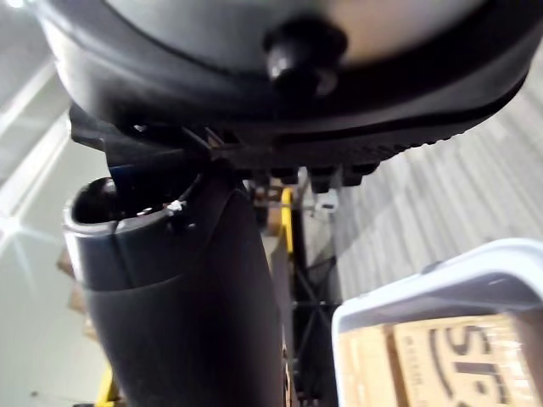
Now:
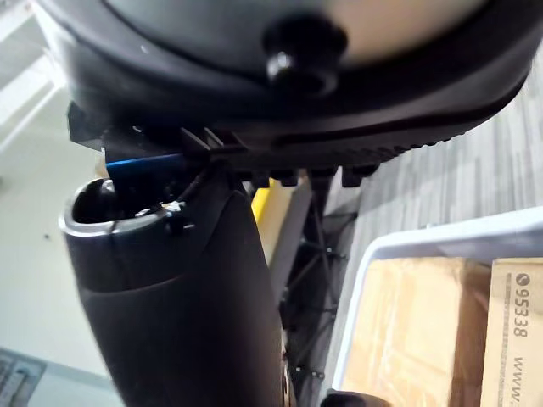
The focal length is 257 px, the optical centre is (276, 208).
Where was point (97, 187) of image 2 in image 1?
on the gripper
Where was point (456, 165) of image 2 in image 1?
[392, 198]
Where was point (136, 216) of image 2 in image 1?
on the gripper
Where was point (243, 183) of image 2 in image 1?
on the gripper
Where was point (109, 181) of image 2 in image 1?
on the gripper
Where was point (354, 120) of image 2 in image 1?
on the gripper
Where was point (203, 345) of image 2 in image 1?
on the gripper
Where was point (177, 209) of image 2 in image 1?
on the gripper
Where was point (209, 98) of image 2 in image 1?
on the gripper
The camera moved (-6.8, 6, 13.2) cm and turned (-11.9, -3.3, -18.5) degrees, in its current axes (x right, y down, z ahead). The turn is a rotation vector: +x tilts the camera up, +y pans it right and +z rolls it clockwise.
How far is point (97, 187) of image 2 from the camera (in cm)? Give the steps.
Match in image 1: it moves with the camera, so can't triangulate
Depth ≈ 7.1 cm
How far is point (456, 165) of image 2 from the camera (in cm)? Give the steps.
Match in image 1: (392, 198)
Lens distortion: small
Corrected for the turn = (392, 198) rotated by (11.9, 3.3, 18.5) degrees = (418, 185)
Parallax in x = 418 - 456 = -38 px
Pixels from centre = 418 - 276 = 142 px
Depth = (focal length * move right - pixels from centre * move ahead) / parallax = (257 * (-6.8) - 142 * 13.2) / (-38) = (-1747.6 - 1874.4) / (-38) = -3622 / (-38) = 95.3 cm
